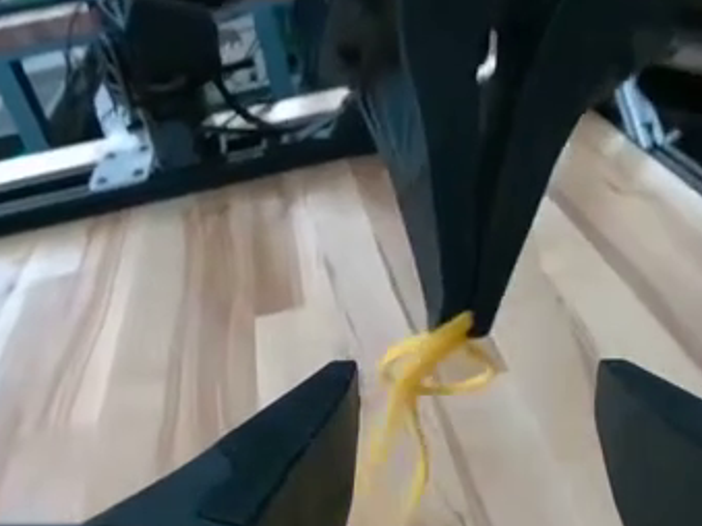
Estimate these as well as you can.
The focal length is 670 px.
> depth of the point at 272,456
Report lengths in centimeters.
Approximately 7.2 cm.
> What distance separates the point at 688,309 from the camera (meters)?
Approximately 0.354 m.
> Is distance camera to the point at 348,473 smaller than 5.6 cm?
Nope.
